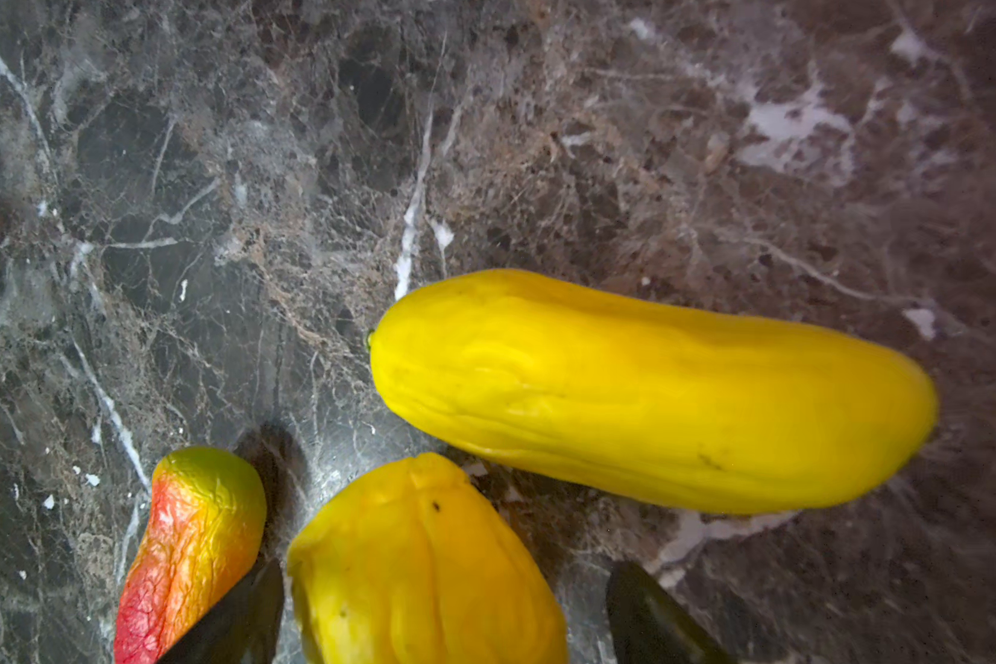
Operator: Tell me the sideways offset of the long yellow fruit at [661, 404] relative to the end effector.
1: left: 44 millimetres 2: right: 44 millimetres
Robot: 2
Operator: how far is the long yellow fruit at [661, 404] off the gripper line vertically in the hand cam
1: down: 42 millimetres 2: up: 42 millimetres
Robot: 2
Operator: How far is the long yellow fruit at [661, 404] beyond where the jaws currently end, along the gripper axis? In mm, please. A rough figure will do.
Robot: 6 millimetres
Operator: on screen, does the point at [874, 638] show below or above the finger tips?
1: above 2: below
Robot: 2
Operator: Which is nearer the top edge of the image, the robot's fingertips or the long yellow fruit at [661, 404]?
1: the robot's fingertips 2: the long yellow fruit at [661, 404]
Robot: 2
